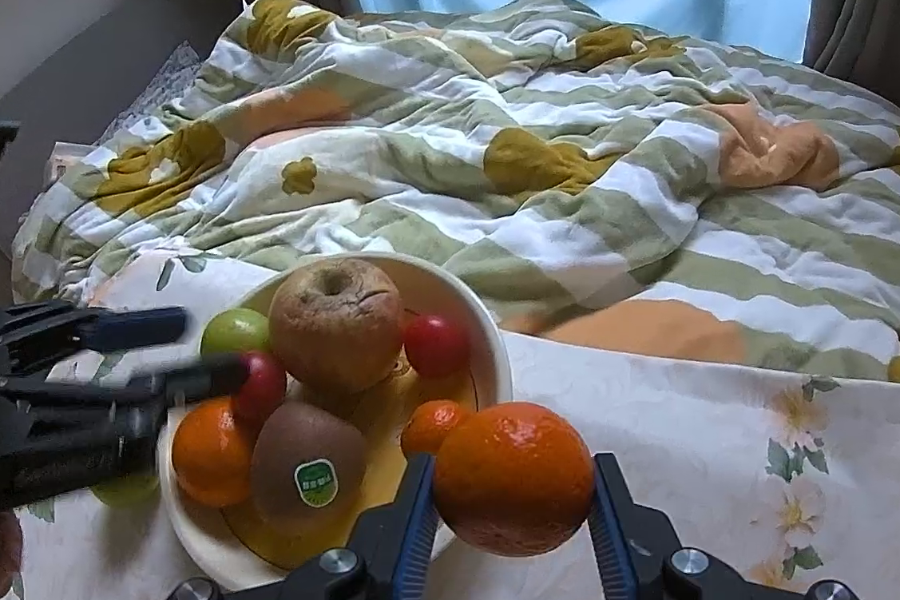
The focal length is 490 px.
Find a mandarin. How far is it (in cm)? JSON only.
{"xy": [514, 478], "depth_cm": 9.8}
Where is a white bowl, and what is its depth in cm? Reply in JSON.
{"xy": [489, 327], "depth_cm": 23.8}
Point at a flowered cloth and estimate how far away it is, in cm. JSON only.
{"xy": [708, 439], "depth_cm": 23.0}
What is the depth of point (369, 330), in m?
0.220
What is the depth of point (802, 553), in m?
0.187
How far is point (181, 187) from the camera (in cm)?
79.8
